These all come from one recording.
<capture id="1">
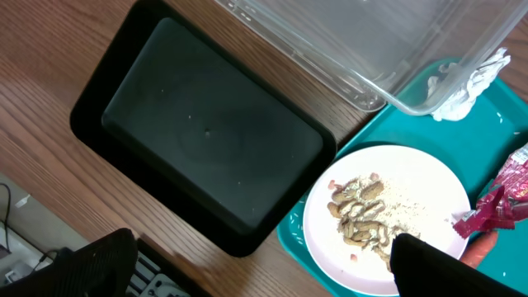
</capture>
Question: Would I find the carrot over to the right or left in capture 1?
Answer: Right.

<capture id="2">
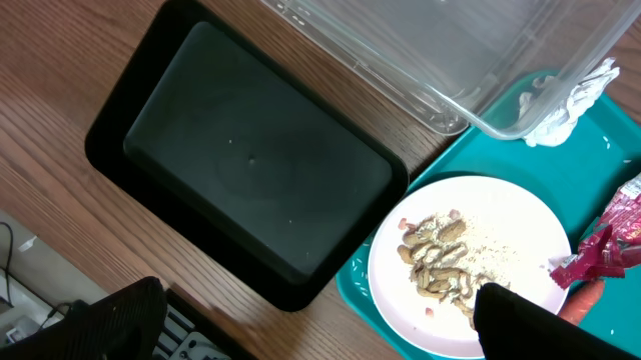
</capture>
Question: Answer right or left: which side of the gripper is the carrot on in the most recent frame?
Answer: Right.

